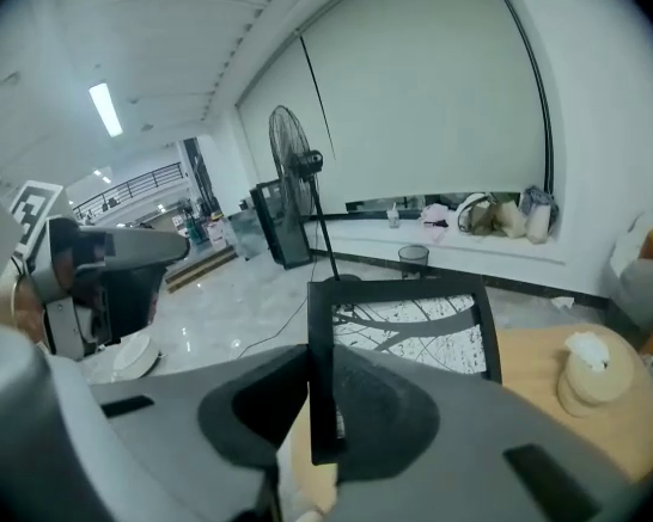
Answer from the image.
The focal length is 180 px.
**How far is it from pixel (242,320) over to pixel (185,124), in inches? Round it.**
Approximately 152 inches

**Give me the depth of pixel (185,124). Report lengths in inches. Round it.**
Approximately 95 inches

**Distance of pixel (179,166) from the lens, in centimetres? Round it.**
Approximately 553 centimetres

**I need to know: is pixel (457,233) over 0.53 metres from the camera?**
Yes

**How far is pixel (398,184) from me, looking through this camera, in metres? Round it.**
Approximately 1.38 metres

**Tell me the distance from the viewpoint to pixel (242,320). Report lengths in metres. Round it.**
Approximately 1.43 metres

